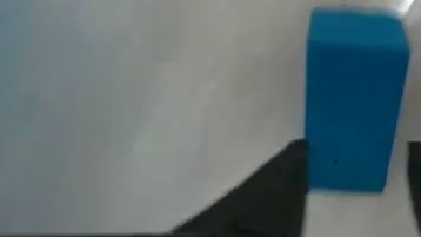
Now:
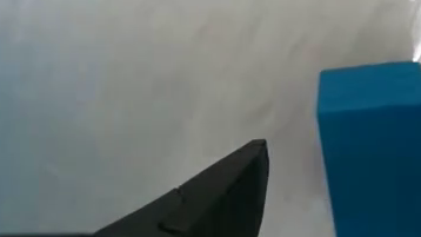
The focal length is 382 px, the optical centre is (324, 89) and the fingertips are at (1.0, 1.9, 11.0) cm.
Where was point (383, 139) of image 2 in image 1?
[360, 75]
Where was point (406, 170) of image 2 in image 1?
[373, 104]
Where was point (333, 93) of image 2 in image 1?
[323, 28]
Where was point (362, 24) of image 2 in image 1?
out of view
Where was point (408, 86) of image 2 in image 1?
[388, 36]
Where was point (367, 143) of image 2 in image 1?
[346, 75]
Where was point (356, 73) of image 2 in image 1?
[345, 16]
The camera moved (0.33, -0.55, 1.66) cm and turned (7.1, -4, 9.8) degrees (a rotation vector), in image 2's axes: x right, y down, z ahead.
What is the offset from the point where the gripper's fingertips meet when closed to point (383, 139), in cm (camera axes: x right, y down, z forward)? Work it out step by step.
Match in image 1: (360, 75)
Lens distortion: small
Corrected for the turn = (360, 75) rotated by (-7.1, 4, -9.8) degrees = (388, 114)
Shift in y = 114 − 139 = -25 px
Pixels from centre = 114 − 89 = 25 px
Depth = (focal length × move down − pixels from centre × move ahead) ÷ shift = (382 × (-0.55) − 25 × 1.66) ÷ (-25) = (-210.1 − 41.5) ÷ (-25) = -251.6 ÷ (-25) = 10.1 cm
Right of the camera = (x − centre x) × depth ÷ focal length = (383 − 324) × 10.1 ÷ 382 = 1.6 cm
Down from the camera = (y − centre y) × depth ÷ focal length = (139 − 89) × 10.1 ÷ 382 = 1.3 cm
Offset = (right, down, depth) − fingertips = (1.6, 1.3, 10.1) − (1.0, 1.9, 11.0) = (0.6, -0.6, -0.9) cm
Between the fingers? yes
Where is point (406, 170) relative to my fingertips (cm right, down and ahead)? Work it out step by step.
Match in image 1: (373, 104)
Lens distortion: small
Corrected for the turn = (373, 104) rotated by (-7.1, 4, -9.8) degrees = (407, 141)
Shift in y = 141 − 170 = -29 px
Pixels from centre = 141 − 89 = 52 px
Depth = (focal length × move down − pixels from centre × move ahead) ÷ shift = (382 × (-0.55) − 52 × 1.66) ÷ (-29) = (-210.1 − 86.32) ÷ (-29) = -296.42 ÷ (-29) = 10.2 cm
Right of the camera = (x − centre x) × depth ÷ focal length = (406 − 324) × 10.2 ÷ 382 = 2.2 cm
Down from the camera = (y − centre y) × depth ÷ focal length = (170 − 89) × 10.2 ÷ 382 = 2.2 cm
Offset = (right, down, depth) − fingertips = (2.2, 2.2, 10.2) − (1.0, 1.9, 11.0) = (1.2, 0.3, -0.8) cm
Between the fingers? yes
